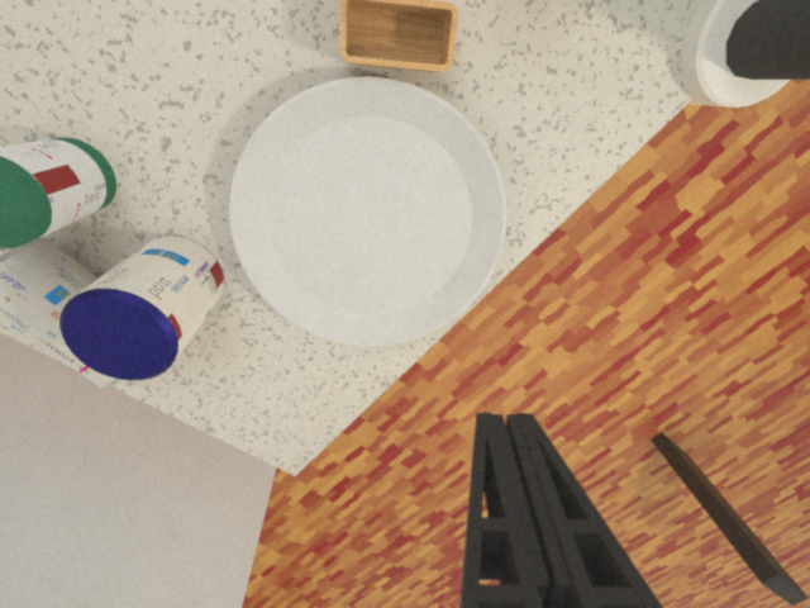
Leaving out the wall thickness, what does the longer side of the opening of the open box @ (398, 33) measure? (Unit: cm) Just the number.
6.7
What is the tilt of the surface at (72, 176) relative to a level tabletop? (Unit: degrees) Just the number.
90
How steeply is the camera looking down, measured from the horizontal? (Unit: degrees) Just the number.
61
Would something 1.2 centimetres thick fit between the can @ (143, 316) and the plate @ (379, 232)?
Yep.
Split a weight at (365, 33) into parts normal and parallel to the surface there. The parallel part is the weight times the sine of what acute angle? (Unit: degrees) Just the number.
0
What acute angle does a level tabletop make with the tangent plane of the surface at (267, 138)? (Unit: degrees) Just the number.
34
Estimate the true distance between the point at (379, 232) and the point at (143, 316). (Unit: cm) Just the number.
18.8
